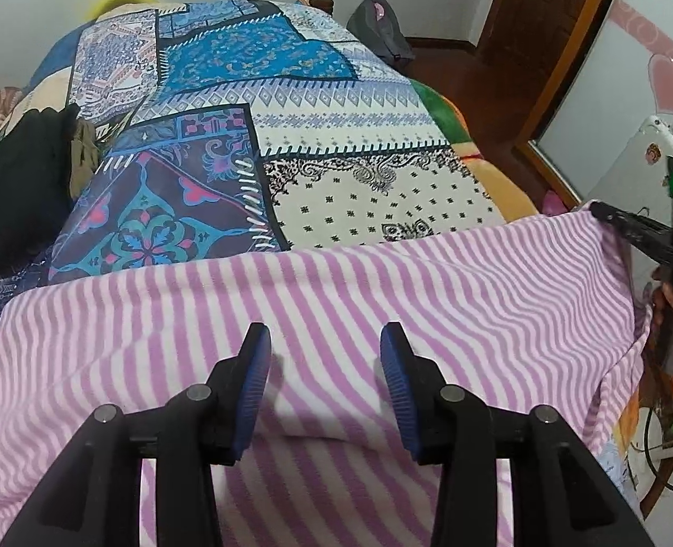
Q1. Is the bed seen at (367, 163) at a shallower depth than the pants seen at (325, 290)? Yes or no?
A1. no

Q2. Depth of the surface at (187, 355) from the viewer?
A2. around 14.3cm

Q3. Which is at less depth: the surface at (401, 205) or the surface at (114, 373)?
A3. the surface at (114, 373)

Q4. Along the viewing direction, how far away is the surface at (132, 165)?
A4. around 23.2cm

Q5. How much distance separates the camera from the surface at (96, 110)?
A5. around 33.7cm

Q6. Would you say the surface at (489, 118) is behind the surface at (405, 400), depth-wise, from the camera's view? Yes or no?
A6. yes

